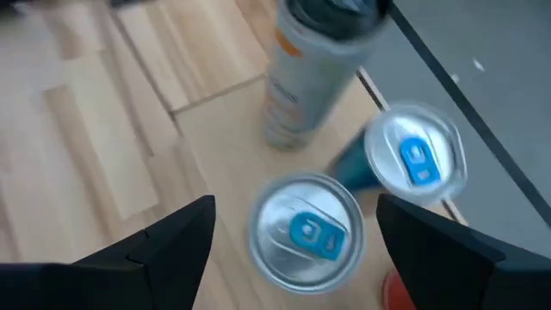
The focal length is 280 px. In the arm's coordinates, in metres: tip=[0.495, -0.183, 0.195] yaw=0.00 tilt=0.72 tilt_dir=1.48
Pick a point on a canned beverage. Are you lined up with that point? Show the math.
Canned beverage: at (306, 231)
Where the gripper would land if lowered vertically: (295, 209)
Error right in the image ≈ 0.005 m
Error up in the image ≈ -0.009 m
Image right, in the arm's axes = (cos(yaw), sin(yaw)) = (cos(0.00), sin(0.00)) = (1.000, 0.000)
Image up, in the arm's axes = (-sin(yaw), cos(yaw)) = (0.000, 1.000)
Move = error right × image right + error up × image up = 0.005 × (1.000, 0.000) + (-0.009) × (0.000, 1.000) = (0.005, -0.009) m
Goal = tip + move = (0.495, -0.183) + (0.005, -0.009) = (0.500, -0.192) m
Distance to move = √(0.005² + (-0.009)²) = 0.010 m
Lined up (within 0.02 m)? 0.010 < 0.02, so yes
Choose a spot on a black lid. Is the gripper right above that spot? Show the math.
Black lid: at (345, 20)
Where the gripper would land if lowered vertically: (295, 209)
Error right in the image ≈ 0.023 m
Error up in the image ≈ 0.085 m
Image right, in the arm's axes = (cos(yaw), sin(yaw)) = (cos(0.00), sin(0.00)) = (1.000, 0.000)
Image up, in the arm's axes = (-sin(yaw), cos(yaw)) = (0.000, 1.000)
Move = error right × image right + error up × image up = 0.023 × (1.000, 0.000) + 0.085 × (0.000, 1.000) = (0.023, 0.085) m
Goal = tip + move = (0.495, -0.183) + (0.023, 0.085) = (0.518, -0.098) m
Distance to move = √(0.023² + 0.085²) = 0.088 m
Lined up (within 0.02 m)? 0.088 ≥ 0.02, so no
